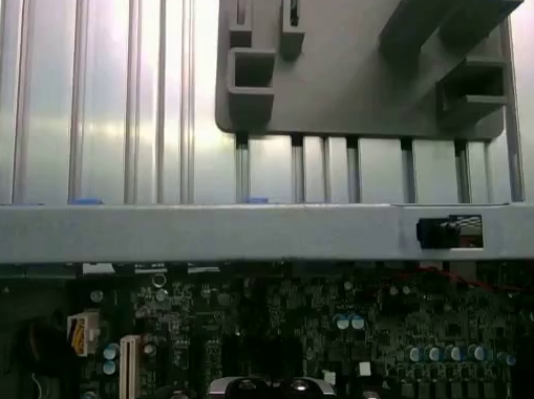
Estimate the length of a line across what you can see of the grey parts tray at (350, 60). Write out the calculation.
Physical size ≈ 20.9 cm
Opposite edges: (218, 46), (500, 55)
Size in pixels = √((500 − 218)² + (55 − 46)²) = 282 px
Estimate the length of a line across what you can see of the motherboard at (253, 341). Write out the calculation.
Physical size ≈ 27.9 cm
Opposite edges: (69, 337), (520, 348)
Size in pixels = √((520 − 69)² + (348 − 337)²) = 451 px
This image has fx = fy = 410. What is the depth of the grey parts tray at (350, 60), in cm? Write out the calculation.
Depth = focal length × physical size / size in pixels = 410 × 20.9 / 282 = 30.4 cm
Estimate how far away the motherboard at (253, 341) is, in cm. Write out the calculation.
Depth = focal length × physical size / size in pixels = 410 × 27.9 / 451 = 25.4 cm
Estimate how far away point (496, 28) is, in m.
0.307
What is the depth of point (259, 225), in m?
0.119
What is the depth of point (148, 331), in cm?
26.1
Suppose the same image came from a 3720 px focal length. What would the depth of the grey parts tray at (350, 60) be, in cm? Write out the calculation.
Depth = focal length × physical size / size in pixels = 3720 × 20.9 / 282 = 275.7 cm
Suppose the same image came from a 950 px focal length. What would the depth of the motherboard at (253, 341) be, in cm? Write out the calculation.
Depth = focal length × physical size / size in pixels = 950 × 27.9 / 451 = 58.8 cm
